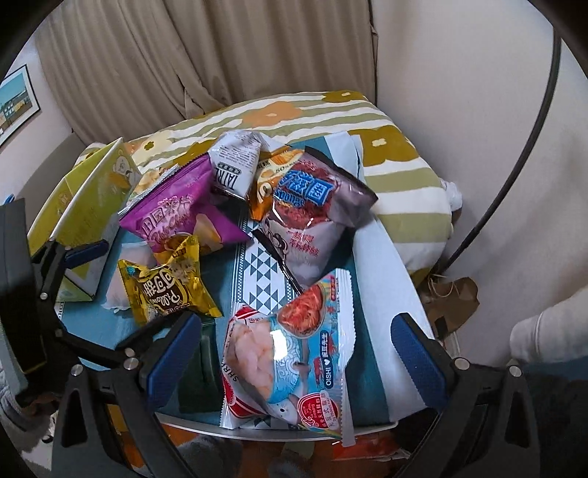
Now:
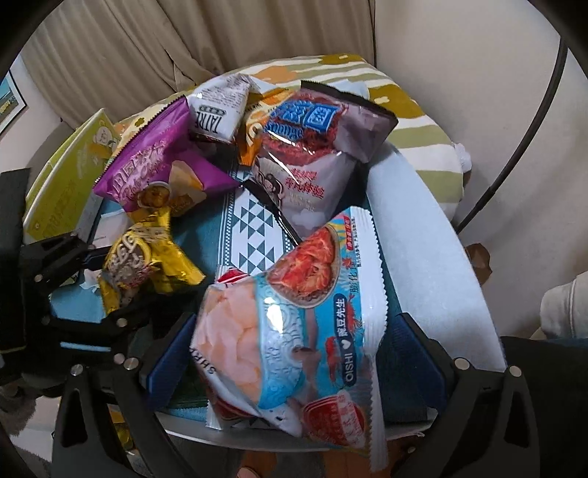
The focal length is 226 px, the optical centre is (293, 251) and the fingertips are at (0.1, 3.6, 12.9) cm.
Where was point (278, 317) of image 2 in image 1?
[284, 344]
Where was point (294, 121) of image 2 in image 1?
[298, 192]
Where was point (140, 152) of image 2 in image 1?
[167, 200]
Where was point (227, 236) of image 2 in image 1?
[240, 278]
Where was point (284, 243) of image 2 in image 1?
[286, 286]
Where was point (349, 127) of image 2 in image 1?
[340, 201]
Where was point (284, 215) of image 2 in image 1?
[287, 265]
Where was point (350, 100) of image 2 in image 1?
[343, 174]
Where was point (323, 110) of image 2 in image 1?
[321, 186]
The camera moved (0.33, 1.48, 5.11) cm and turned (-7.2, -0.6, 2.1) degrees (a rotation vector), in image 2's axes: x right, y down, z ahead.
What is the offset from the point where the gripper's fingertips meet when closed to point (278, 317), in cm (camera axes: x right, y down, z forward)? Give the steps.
In image 1: (284, 344)
Lens distortion: small
Without the rotation = (284, 344) rotated by (7.2, 0.6, -2.1) degrees = (289, 312)
Shift in x = 289 - 278 = 11 px
Pixels from centre = 289 - 293 = -4 px
Depth = (focal length * move right - pixels from centre * move ahead) / shift = (226 * 0.33 - (-4) * 5.11) / 11 = (74.58 - (-20.44)) / 11 = 95.02 / 11 = 8.6 cm
Right of the camera = (x - centre x) * depth / focal length = (278 - 293) * 8.6 / 226 = -0.6 cm
Down from the camera = (y - centre y) * depth / focal length = (317 - 251) * 8.6 / 226 = 2.5 cm
Offset = (right, down, depth) - fingertips = (-0.6, 2.5, 8.6) - (0.1, 3.6, 12.9) = (-0.7, -1.1, -4.3) cm
If I closed now, would that point be between the fingertips? no
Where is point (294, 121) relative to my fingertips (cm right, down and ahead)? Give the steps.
In image 1: (298, 192)
Lens distortion: too large to triangulate
Depth ≈ 14.4 cm
Right of the camera ≈ 0.1 cm
Down from the camera ≈ -9.4 cm
Offset = (right, down, depth) - fingertips = (0.1, -9.4, 14.4) - (0.1, 3.6, 12.9) = (0.0, -13.0, 1.5) cm
If I closed now, would that point be between the fingertips? no
